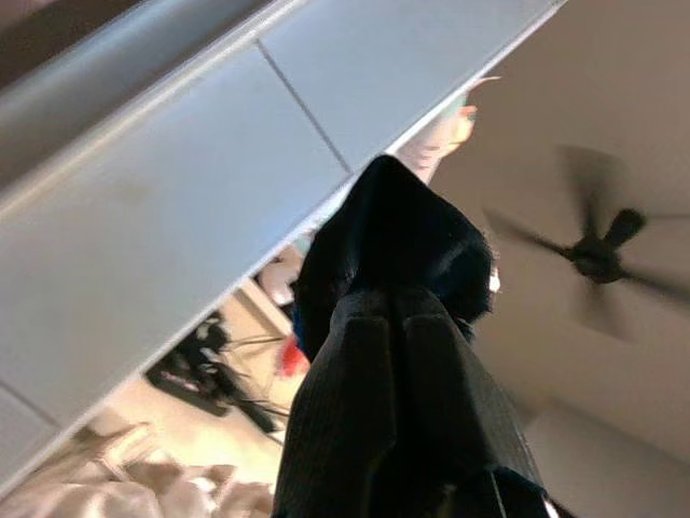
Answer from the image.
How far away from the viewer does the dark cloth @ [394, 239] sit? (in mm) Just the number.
110

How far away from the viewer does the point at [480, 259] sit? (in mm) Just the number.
112

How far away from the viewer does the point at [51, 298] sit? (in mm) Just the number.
264

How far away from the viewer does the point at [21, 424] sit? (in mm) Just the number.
266

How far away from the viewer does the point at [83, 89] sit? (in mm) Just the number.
237

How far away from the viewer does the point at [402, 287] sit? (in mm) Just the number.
100

